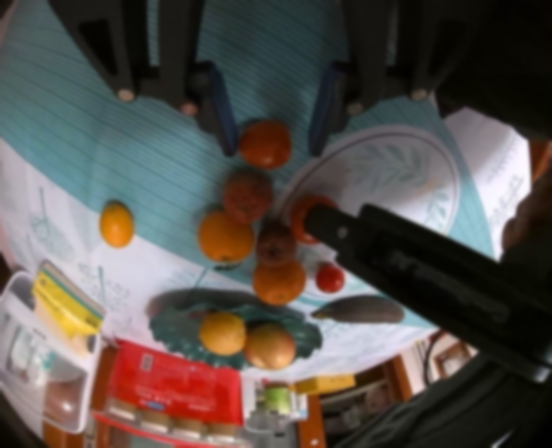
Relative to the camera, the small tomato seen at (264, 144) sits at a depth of 11 cm.
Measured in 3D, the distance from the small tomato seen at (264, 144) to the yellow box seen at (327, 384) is 70 cm.
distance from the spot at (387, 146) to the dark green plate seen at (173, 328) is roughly 33 cm
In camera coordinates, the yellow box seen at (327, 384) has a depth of 53 cm.
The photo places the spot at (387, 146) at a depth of 13 cm.
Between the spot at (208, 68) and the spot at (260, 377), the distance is 65 cm.
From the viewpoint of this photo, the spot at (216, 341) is 20 cm away.
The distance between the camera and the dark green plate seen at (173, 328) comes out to 26 cm.
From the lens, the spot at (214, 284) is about 21 cm away.
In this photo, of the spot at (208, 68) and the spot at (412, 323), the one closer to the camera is the spot at (208, 68).
